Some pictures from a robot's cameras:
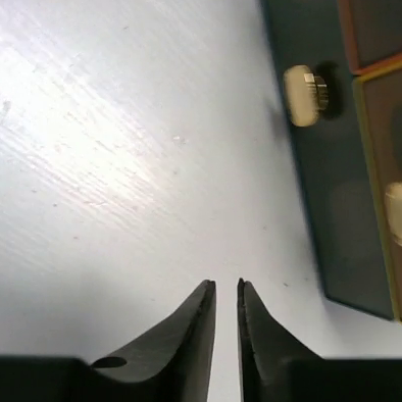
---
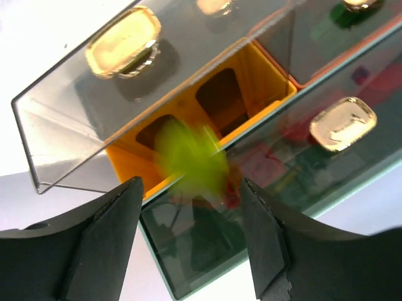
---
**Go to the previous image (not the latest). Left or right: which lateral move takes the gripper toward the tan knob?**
right

